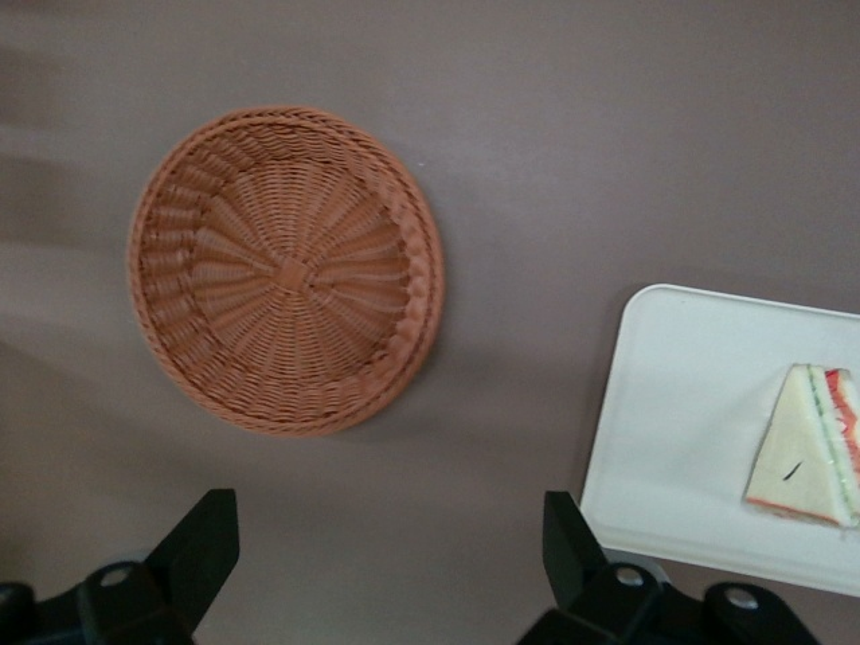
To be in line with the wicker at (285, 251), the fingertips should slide 5 inches left.
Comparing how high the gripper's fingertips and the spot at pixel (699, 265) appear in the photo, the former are lower.
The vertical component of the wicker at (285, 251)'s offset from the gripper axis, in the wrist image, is 3 inches up.
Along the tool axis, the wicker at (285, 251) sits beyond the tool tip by 14 inches.
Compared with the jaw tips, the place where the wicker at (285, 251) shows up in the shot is higher.
